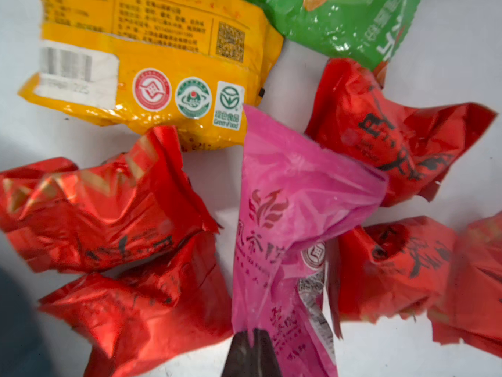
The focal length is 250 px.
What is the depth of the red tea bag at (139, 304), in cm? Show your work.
Real span ≈ 4.3 cm
Opposite edges: (125, 271), (164, 362)
Span in the image = sqrt((164 - 125)^2 + (362 - 271)^2) = 99 px
Distance from the camera = focal length * real span / span in the image = 250 * 4.3 / 99 = 10.9 cm
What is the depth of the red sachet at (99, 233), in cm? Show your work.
Real span ≈ 4.1 cm
Opposite edges: (81, 170), (109, 268)
Span in the image = sqrt((109 - 81)^2 + (268 - 170)^2) = 102 px
Distance from the camera = focal length * real span / span in the image = 250 * 4.1 / 102 = 10.0 cm
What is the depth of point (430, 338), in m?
0.153
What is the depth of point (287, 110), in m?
0.131
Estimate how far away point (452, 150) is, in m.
0.099
